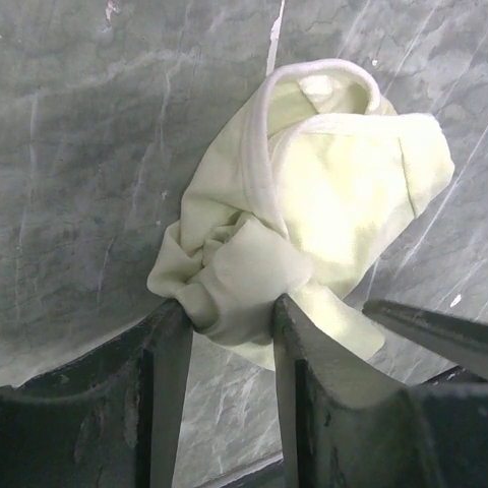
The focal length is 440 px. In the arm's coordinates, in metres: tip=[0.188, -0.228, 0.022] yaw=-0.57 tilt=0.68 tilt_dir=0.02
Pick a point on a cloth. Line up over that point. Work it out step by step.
Cloth: at (323, 172)
Going straight down, the gripper lands at: (230, 298)
Gap right in the image: about 0.038 m
Gap up in the image: about 0.037 m
Image right, in the arm's axes = (cos(yaw), sin(yaw)) = (cos(-0.57), sin(-0.57)) = (0.842, -0.540)
Image up, in the arm's axes = (-sin(yaw), cos(yaw)) = (0.540, 0.842)
Move = gap right * image right + gap up * image up = 0.038 * (0.842, -0.540) + 0.037 * (0.540, 0.842) = (0.052, 0.011) m
New position = tip + move = (0.188, -0.228) + (0.052, 0.011) = (0.240, -0.217) m
Length of the move = sqrt(0.052^2 + 0.011^2) = 0.053 m
Lined up before the move (within 0.02 m)? 0.053 >= 0.02, so no
